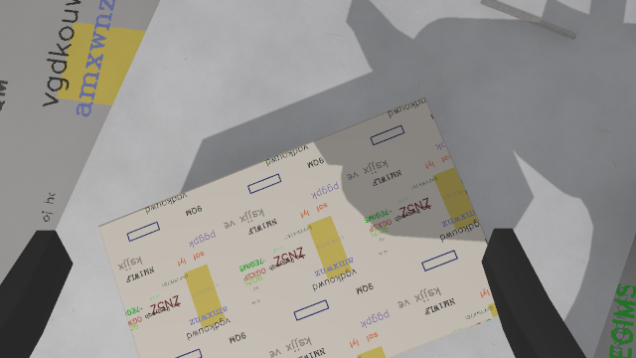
If you want to line up with the driver bit, is it a left or a right move? Right
How far ahead of the fingertips is the driver bit, measured along the gripper's pointing direction in mm? No need to be exact. 209 millimeters
distance from camera to the box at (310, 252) in mm? No need to be exact. 218 millimeters
Where does the box sit laterally compared with the fingertips in mm? No need to be exact. Right by 7 millimeters
Please estimate the fingertips' distance from pixel (231, 97). [mm] No need to be exact. 212 millimeters
Should the TCP slide left or right to align with pixel (181, 246)? Left
Relative to the gripper, how far over to the left or right is pixel (163, 46) in mm? No need to be exact. Left by 88 millimeters
